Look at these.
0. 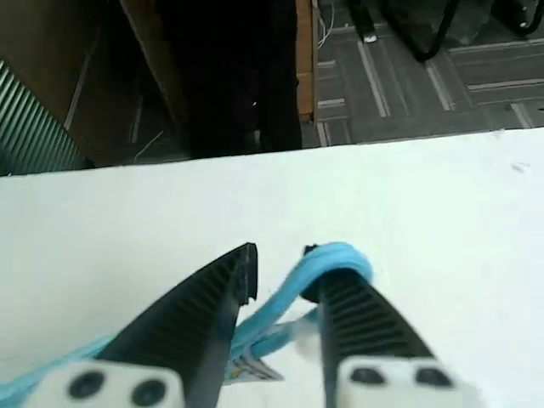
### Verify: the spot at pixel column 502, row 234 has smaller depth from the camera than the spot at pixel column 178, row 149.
yes

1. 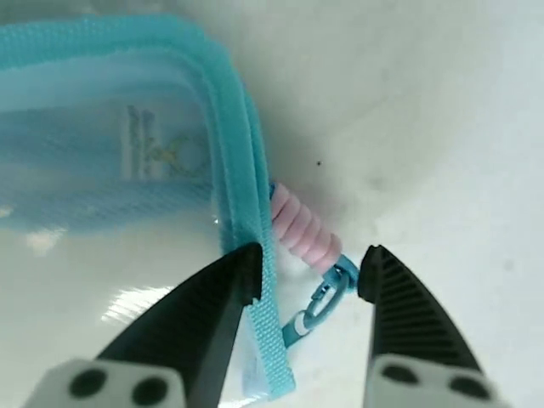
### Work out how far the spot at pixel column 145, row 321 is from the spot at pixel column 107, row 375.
0.02 m

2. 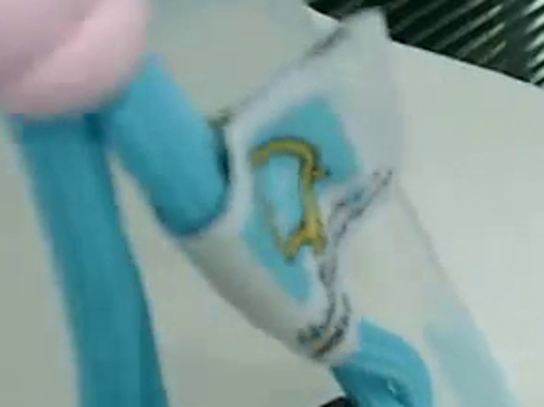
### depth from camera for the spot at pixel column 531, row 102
0.48 m

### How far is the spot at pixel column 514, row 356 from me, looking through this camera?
0.34 m

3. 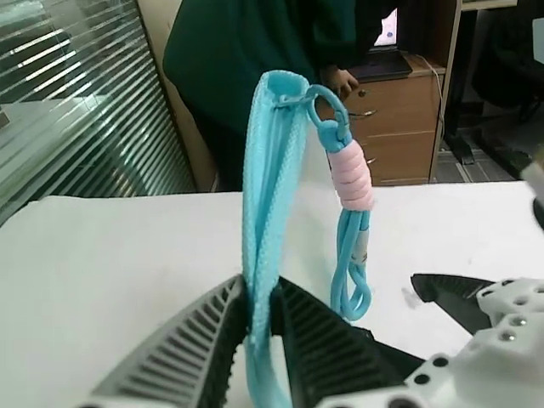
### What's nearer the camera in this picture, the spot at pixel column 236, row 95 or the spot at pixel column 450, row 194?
the spot at pixel column 450, row 194

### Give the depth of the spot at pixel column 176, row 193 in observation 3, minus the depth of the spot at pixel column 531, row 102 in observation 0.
-0.40 m

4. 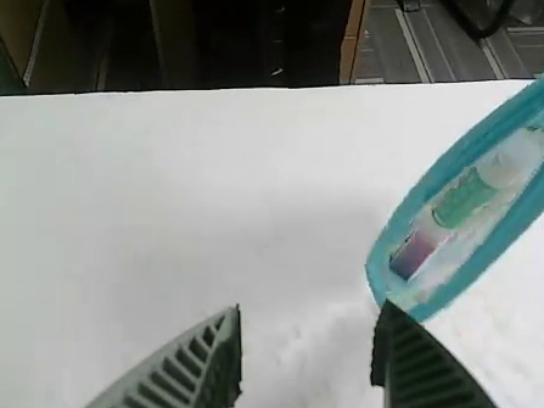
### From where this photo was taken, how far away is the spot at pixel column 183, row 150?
0.52 m

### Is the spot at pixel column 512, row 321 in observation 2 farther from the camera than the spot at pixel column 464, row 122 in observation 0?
no

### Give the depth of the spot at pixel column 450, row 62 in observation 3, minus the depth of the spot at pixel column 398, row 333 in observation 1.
1.07 m

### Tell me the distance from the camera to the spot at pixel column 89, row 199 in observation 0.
0.48 m

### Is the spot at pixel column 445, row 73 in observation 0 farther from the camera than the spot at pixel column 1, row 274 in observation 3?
yes

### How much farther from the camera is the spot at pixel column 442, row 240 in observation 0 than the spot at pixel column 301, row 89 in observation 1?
0.26 m

